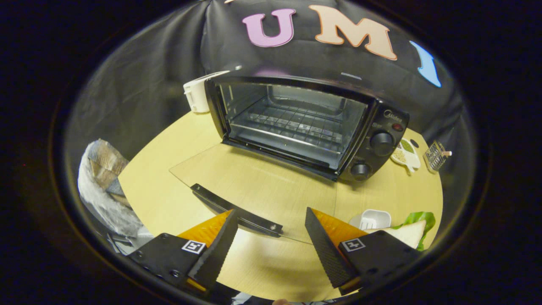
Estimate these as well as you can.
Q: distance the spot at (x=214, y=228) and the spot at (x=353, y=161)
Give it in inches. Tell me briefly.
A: About 8.7 inches apart.
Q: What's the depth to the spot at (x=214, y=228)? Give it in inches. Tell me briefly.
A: Maybe 3.8 inches.
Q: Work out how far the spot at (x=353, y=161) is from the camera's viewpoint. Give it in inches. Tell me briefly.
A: It's roughly 8.0 inches from the lens.
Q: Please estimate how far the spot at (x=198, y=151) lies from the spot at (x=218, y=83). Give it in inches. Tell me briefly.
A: That's roughly 8.6 inches.
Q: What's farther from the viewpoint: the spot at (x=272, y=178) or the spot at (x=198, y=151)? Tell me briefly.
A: The spot at (x=198, y=151) is deeper.
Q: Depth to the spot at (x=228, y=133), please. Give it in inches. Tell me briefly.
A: Maybe 12.1 inches.
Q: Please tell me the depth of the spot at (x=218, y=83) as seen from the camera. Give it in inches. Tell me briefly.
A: Estimated at 7.9 inches.
